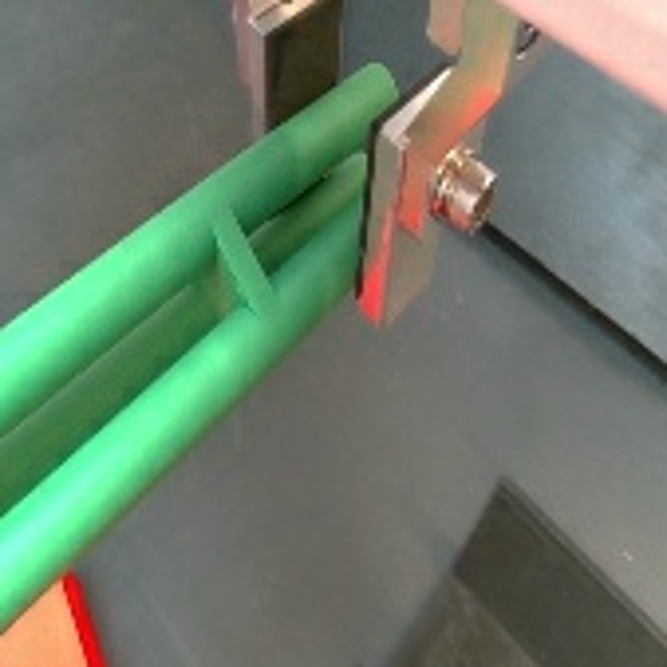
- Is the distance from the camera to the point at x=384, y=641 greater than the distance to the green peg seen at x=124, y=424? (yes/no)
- yes
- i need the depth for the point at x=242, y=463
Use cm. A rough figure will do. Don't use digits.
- thirty centimetres
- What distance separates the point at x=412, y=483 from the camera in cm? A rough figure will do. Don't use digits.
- thirty centimetres
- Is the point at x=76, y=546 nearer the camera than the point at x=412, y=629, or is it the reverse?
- the point at x=76, y=546
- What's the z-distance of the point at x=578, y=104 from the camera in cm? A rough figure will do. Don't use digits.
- thirty-six centimetres
